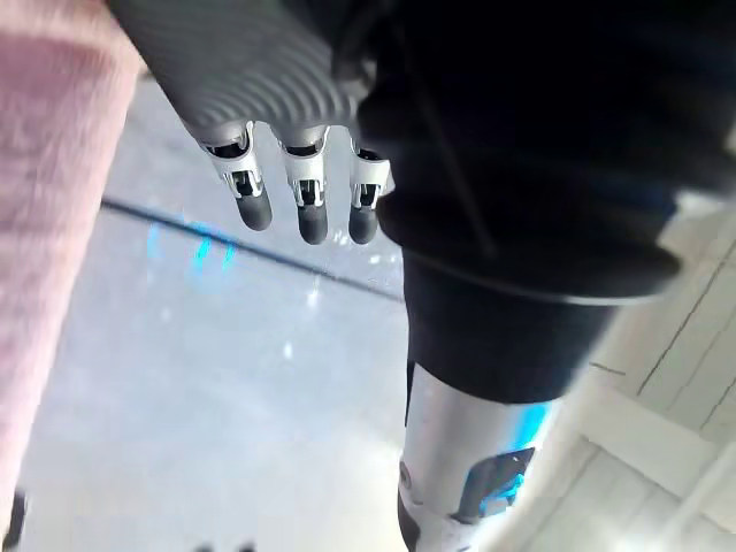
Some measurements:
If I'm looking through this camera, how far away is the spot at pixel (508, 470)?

~83 mm

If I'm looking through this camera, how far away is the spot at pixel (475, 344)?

~63 mm

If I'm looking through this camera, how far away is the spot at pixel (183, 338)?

~184 mm

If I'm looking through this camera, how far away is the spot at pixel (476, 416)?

~75 mm

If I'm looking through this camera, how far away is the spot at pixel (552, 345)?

~61 mm

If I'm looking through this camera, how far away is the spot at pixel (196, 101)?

~74 mm

